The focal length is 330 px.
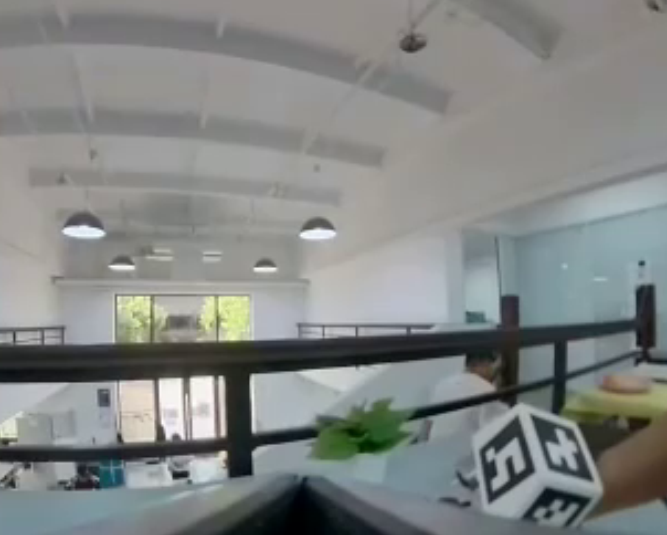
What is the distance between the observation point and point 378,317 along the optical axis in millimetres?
5584

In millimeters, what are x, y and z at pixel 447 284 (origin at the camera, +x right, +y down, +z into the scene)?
(1572, 208, 4561)

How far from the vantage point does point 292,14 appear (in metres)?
2.808

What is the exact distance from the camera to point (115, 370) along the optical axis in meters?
0.568

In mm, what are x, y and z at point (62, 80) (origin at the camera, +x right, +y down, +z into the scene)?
(-2985, -2268, 2921)

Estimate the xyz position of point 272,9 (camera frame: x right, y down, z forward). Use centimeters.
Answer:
(-49.6, -240.2, 272.4)

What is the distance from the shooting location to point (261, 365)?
717 mm

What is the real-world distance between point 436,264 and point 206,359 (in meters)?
4.441

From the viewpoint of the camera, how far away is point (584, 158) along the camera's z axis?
3.049 metres

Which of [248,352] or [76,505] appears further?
[248,352]

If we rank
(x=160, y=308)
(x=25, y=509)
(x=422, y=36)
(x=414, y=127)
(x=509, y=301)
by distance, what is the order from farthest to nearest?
1. (x=160, y=308)
2. (x=414, y=127)
3. (x=509, y=301)
4. (x=422, y=36)
5. (x=25, y=509)

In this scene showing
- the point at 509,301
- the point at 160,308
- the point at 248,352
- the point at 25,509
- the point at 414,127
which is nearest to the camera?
the point at 25,509

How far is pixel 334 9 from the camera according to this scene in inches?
109.05

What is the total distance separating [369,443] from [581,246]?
5.289 m

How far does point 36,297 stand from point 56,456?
6.580m

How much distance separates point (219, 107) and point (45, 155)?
290.4 cm

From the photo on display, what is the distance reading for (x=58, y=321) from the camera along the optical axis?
16.726 feet

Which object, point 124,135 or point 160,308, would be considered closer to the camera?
point 124,135

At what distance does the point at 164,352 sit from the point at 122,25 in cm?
355.2

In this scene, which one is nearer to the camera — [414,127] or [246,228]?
[414,127]

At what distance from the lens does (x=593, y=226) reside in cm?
423.3

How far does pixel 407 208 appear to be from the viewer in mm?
5238

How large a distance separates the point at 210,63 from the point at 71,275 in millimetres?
4892
